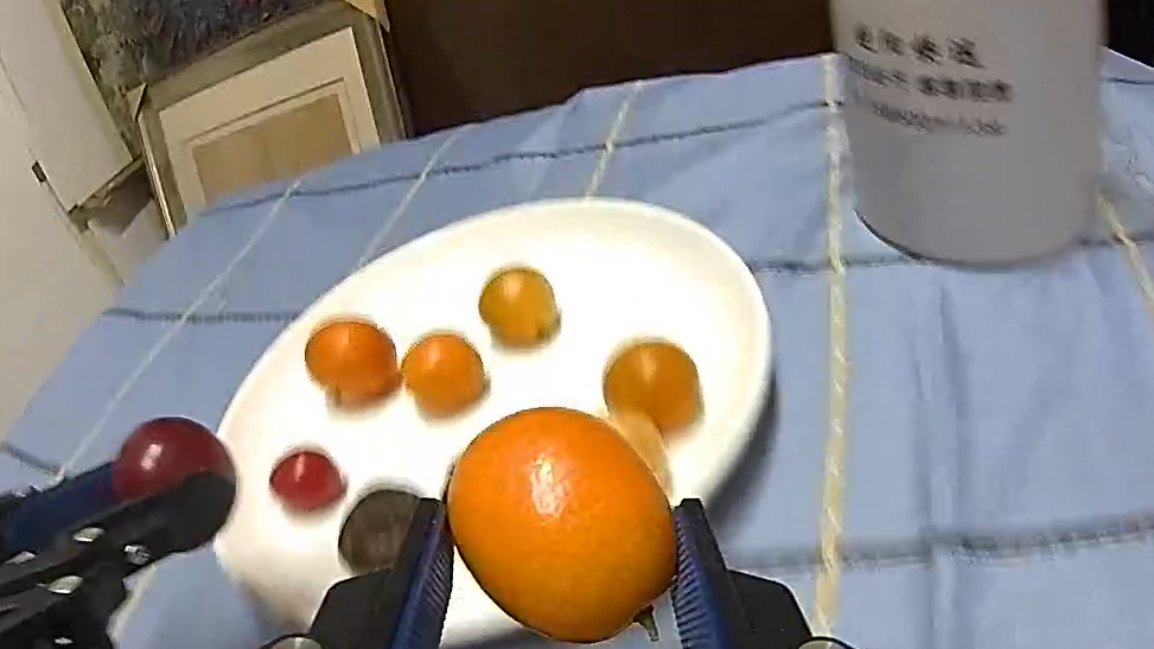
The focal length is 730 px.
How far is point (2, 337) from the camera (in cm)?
111.0
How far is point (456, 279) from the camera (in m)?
0.400
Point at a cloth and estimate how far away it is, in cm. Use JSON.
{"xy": [1015, 520], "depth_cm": 20.9}
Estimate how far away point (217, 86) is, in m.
1.242
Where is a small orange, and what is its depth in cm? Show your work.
Position in the image: (441, 369)
Endpoints: (424, 335), (461, 409)
Span in the image = √((461 - 424)² + (409 - 335)²) = 83 px
Real span ≈ 3.7 cm
Distance from the camera = focal length · real span / span in the image = 730 · 3.7 / 83 = 32.5 cm
